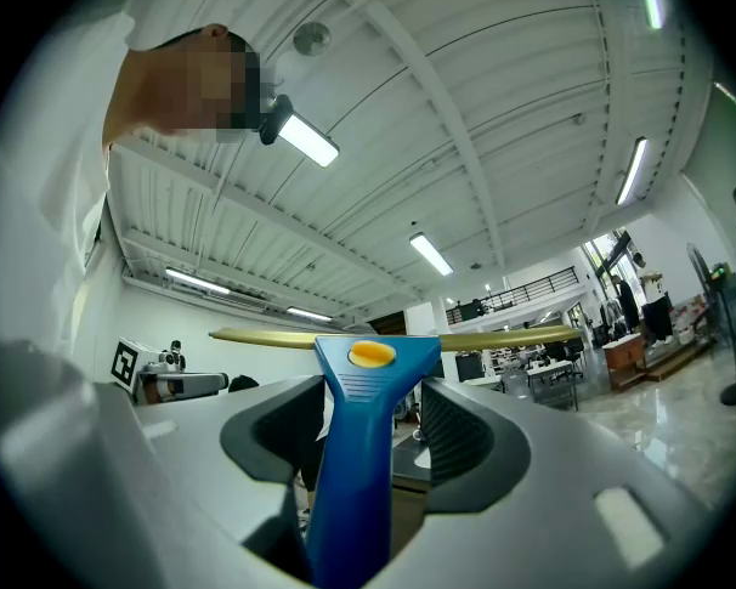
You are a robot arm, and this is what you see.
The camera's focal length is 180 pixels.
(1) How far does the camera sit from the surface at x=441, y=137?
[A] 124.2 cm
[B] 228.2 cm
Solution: A
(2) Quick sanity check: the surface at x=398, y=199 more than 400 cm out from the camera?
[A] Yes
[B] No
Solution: B
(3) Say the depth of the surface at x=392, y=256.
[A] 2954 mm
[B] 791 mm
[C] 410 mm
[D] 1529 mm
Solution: A
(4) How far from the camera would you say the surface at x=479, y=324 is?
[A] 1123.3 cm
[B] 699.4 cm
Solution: B
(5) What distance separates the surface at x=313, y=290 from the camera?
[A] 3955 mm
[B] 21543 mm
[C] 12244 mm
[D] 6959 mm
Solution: A
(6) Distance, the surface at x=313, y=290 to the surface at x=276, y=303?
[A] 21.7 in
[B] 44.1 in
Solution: B
